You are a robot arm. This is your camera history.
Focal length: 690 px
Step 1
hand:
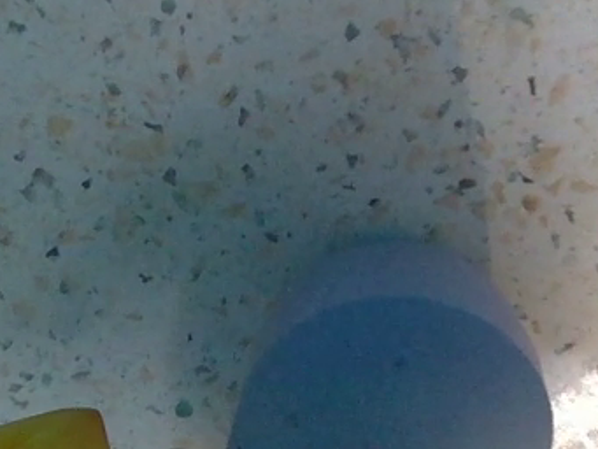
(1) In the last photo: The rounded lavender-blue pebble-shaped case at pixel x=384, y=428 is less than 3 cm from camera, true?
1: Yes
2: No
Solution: 2: No
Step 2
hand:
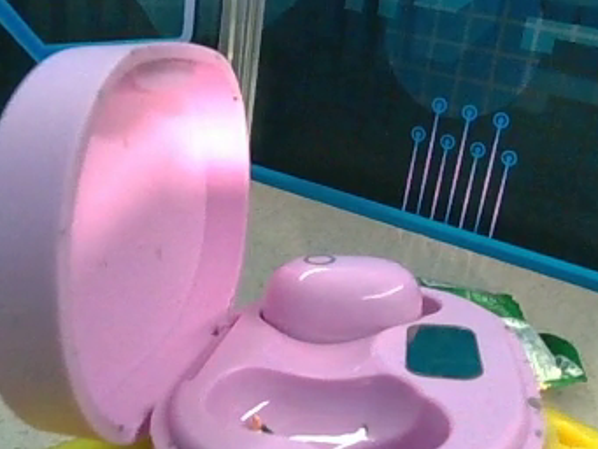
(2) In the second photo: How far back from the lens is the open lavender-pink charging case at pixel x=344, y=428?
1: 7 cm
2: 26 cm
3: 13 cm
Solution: 1: 7 cm
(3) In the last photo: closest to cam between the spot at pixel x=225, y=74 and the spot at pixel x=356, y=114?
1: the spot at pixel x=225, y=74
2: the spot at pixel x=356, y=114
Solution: 1: the spot at pixel x=225, y=74
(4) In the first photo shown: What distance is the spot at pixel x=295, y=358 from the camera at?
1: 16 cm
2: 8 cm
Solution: 2: 8 cm
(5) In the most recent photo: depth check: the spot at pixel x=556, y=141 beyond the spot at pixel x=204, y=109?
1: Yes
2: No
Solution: 1: Yes
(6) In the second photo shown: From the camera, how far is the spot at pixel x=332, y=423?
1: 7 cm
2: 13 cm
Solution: 1: 7 cm
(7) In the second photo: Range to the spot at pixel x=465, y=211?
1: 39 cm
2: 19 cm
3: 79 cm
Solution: 3: 79 cm
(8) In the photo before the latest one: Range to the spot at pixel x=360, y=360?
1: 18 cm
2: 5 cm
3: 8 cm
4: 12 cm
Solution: 3: 8 cm
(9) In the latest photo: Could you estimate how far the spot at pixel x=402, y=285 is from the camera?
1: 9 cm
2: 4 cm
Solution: 1: 9 cm
